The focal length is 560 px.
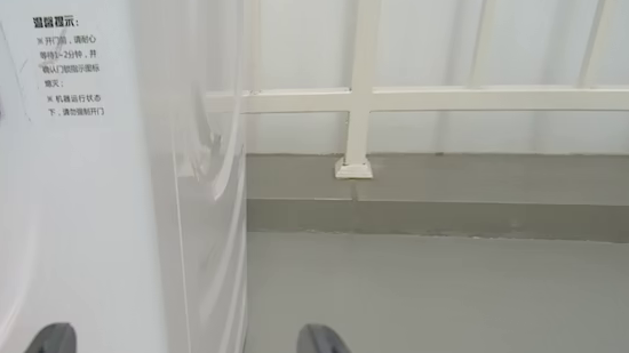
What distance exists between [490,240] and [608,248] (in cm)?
19.8

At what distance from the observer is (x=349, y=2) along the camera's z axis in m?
1.230

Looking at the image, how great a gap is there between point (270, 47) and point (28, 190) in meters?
0.994

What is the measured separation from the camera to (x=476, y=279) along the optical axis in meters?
1.036

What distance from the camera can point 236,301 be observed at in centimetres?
67.7

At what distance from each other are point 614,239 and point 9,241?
3.708ft

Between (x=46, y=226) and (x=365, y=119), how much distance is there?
0.978 meters

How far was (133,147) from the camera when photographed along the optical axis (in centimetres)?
28.0

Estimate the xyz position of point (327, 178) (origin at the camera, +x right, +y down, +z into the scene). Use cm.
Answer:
(2.2, 0.6, 124.0)

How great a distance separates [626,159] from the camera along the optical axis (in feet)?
4.564

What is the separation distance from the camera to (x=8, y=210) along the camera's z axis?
310 mm

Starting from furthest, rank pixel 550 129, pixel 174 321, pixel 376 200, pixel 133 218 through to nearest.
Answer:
1. pixel 550 129
2. pixel 376 200
3. pixel 174 321
4. pixel 133 218

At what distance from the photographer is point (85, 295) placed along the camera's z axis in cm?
31.0

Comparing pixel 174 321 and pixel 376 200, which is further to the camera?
pixel 376 200

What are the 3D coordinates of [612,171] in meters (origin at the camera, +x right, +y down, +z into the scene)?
(0.578, 0.003, 1.314)

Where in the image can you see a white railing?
[524,101]

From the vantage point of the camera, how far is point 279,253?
1091mm

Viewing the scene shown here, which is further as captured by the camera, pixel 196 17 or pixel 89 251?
pixel 196 17
